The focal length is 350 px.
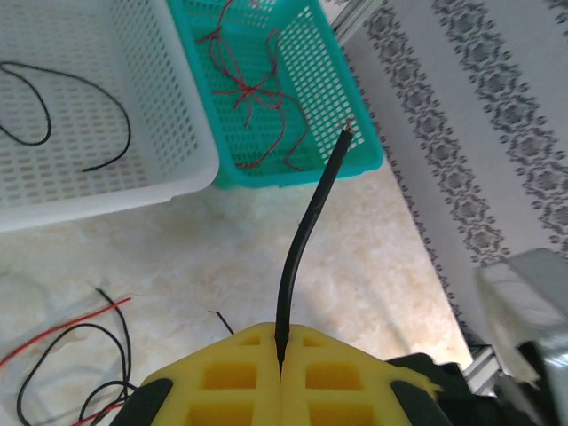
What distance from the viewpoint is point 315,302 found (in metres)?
0.491

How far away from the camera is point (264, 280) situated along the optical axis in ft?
1.513

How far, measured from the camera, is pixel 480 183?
2.042 feet

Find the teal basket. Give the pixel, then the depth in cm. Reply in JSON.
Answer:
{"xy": [333, 80], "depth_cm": 54.7}

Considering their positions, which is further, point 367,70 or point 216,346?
point 367,70

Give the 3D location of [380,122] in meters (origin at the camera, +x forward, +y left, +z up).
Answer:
(0.766, -0.225, 0.206)

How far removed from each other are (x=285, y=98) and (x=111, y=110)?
0.279 meters

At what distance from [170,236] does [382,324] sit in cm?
34.5

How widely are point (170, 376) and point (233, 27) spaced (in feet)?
2.026

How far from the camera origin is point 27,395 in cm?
30.4

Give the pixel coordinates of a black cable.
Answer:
(306,222)

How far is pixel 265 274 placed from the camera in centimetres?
46.5

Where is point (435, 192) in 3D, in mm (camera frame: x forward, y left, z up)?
(695, -314, 48)

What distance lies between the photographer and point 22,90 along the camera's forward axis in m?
0.378

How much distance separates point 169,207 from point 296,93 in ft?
1.008

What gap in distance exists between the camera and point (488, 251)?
0.632 m

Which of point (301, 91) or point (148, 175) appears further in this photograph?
point (301, 91)

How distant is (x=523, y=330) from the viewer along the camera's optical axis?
90 millimetres

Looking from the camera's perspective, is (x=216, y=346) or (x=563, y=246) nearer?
(x=216, y=346)
